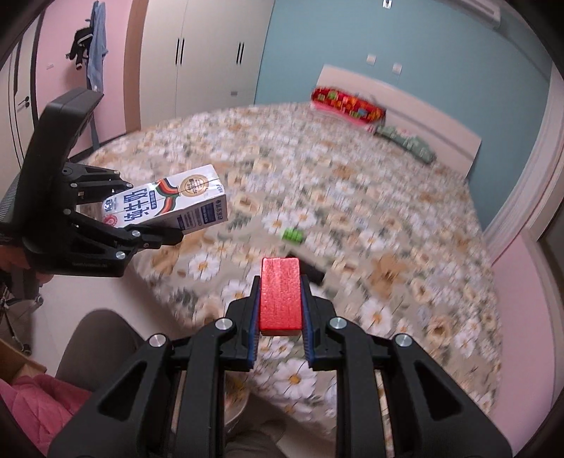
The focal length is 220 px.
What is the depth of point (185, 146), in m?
0.781
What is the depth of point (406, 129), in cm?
162.5
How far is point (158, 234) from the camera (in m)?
0.160
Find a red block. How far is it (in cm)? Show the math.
Position in the image: (281, 286)
Opposite edges: (260, 296), (301, 296)
Size in the image = 301 - 260 = 41 px
Actual size ≈ 2.0 cm
Depth = focal length × actual size / size in the image = 220 × 2.0 / 41 = 10.7 cm
